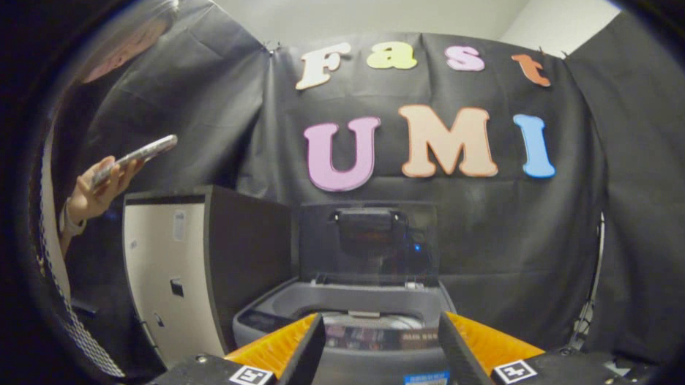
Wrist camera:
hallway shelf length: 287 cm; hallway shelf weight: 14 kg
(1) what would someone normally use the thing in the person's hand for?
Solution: it looks like a phone, which is normally used for calls, messages and taking photos.
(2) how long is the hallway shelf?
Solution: 287 cm
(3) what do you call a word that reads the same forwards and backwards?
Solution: it's called a palindrome, like 'level'.
(4) How far does the camera sit from the spot at pixel (x=275, y=72), in millimetres? Just the number.
Solution: 978
(5) So how far away from us is the spot at pixel (x=503, y=81) in this picture, in millimetres? Just the number.
Solution: 725
(6) Say how far the spot located at (x=380, y=384) is from the spot at pixel (x=236, y=318). (in millimetres) Just the number.
Solution: 249
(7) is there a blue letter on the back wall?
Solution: yes, the letter i on the right is blue.
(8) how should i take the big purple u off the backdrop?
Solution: peel it off slowly by its edges
(9) depth of the spot located at (x=380, y=384)
(in millimetres) Just the number.
Solution: 204
